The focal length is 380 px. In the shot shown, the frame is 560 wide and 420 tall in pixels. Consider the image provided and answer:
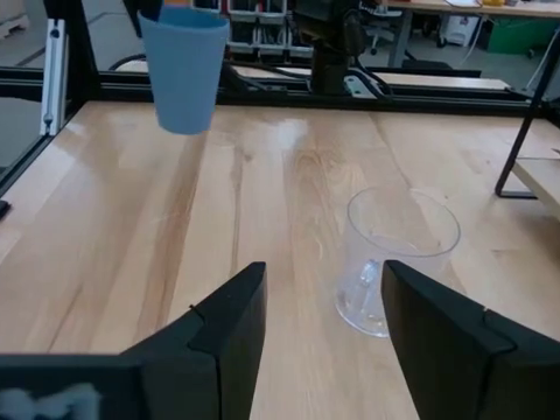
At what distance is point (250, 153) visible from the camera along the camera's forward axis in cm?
46.0

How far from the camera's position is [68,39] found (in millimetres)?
495

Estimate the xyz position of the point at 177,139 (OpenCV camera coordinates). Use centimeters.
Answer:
(-12.8, -8.9, 47.6)

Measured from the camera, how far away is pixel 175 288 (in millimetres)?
291

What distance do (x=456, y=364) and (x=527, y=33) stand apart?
4.568m

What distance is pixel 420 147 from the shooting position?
0.496 meters

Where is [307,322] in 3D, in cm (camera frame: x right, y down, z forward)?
(2.0, 8.2, 27.3)

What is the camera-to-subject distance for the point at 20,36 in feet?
11.890

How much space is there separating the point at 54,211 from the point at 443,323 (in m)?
0.373

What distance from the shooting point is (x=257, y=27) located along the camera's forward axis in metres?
1.966

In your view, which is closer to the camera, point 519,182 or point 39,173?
point 39,173

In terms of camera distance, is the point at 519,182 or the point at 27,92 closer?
the point at 519,182

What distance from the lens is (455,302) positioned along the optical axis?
0.248ft

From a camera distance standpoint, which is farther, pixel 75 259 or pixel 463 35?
pixel 463 35

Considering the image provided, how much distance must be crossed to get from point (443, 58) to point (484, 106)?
3494 millimetres

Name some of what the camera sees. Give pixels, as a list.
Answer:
- clear cup (368, 251)

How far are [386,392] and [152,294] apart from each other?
17.8 centimetres

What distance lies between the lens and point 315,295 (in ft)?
0.960
